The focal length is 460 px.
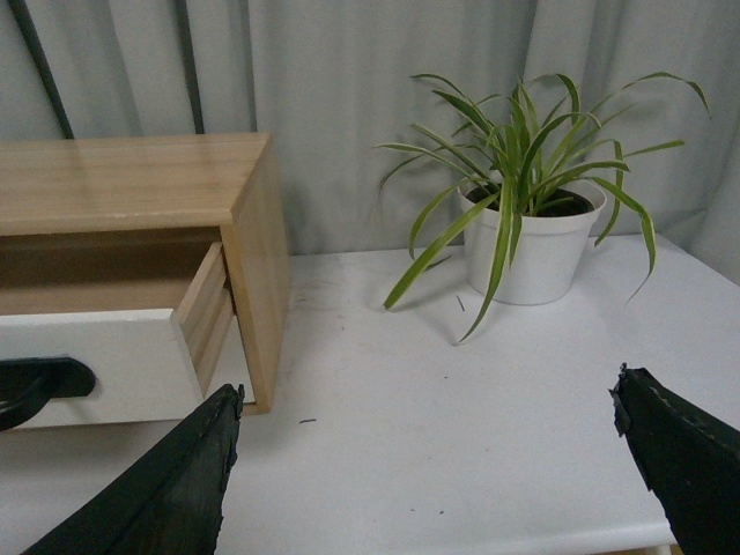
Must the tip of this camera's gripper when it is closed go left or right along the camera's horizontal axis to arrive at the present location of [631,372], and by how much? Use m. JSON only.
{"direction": "right", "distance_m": 0.047}

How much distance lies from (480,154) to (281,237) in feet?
1.00

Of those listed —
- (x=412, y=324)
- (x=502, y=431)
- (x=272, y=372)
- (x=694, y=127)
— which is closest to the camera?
(x=502, y=431)

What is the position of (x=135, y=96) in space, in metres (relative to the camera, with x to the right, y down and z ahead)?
(-0.288, -0.229, 0.560)

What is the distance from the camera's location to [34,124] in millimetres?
573

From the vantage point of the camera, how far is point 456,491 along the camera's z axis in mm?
375

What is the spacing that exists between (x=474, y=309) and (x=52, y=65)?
1.941 feet

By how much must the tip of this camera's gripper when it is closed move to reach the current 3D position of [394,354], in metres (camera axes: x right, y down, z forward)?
(0.020, 0.059, 0.428)

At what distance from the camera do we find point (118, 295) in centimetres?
39.1

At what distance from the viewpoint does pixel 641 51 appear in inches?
22.99

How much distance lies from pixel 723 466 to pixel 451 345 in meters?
0.47

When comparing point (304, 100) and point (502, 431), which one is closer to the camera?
point (502, 431)

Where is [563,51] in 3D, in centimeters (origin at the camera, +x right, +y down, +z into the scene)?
(24.6, -29.6, 58.3)

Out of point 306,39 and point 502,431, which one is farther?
point 306,39

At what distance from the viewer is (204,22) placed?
528mm

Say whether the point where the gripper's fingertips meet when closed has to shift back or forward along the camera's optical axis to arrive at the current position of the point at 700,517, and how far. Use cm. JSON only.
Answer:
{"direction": "back", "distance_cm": 2.3}

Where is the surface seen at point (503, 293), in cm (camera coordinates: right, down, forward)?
(17.3, 1.3, 60.1)

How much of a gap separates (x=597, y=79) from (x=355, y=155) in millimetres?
340

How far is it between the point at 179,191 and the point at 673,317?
586 mm

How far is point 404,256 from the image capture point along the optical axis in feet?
2.41

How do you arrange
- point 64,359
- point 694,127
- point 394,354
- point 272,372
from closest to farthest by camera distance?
point 64,359 < point 272,372 < point 394,354 < point 694,127

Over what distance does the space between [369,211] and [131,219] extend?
0.41m

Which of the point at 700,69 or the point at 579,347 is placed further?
the point at 700,69

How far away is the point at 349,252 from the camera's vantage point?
743 millimetres

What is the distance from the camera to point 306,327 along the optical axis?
57.6 centimetres

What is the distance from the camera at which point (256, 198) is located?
438 mm

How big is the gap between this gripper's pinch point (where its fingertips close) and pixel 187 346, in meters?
0.20
